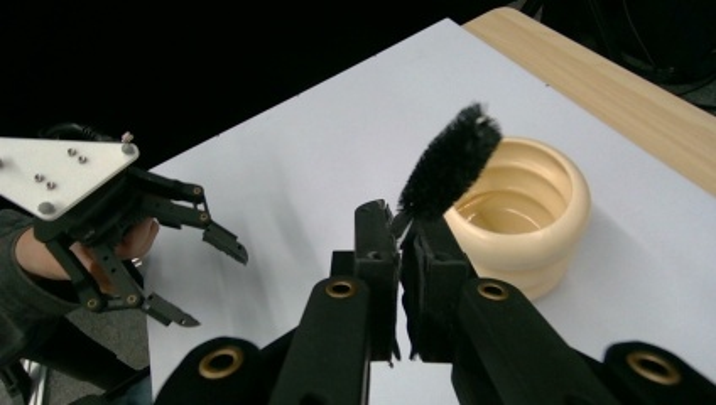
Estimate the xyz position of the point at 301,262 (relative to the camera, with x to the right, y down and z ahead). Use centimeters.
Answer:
(-5.6, 6.1, 36.9)

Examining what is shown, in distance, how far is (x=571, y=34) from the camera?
134.5 cm

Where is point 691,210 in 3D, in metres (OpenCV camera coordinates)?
(0.281, 0.007, 0.307)

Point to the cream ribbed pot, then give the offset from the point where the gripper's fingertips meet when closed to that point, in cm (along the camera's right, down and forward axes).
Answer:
[541, 245], offset (10.3, 2.0, 11.1)

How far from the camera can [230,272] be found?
38.3 cm

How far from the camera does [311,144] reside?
18.22 inches

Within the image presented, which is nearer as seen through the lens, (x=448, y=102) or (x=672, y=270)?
(x=672, y=270)

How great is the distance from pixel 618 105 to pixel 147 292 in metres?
0.562

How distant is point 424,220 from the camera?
88mm

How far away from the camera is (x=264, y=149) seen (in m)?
0.479

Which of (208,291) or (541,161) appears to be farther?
(208,291)

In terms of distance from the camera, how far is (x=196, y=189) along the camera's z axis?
0.288 meters

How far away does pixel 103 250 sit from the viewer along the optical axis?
25.5cm

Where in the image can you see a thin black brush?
[450, 169]

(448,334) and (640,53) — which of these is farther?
(640,53)

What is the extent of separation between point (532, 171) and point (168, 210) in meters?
0.281

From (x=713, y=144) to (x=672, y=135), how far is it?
0.032 m

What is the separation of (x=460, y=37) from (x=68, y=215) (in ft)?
1.608

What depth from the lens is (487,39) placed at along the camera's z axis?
1.750ft
